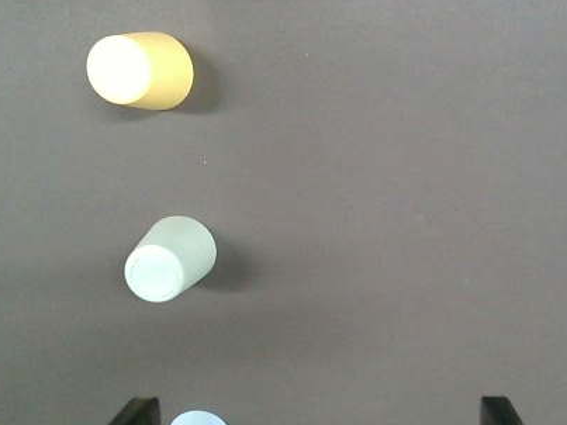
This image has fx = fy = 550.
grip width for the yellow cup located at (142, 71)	6.5 cm
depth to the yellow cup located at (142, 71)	46.1 cm
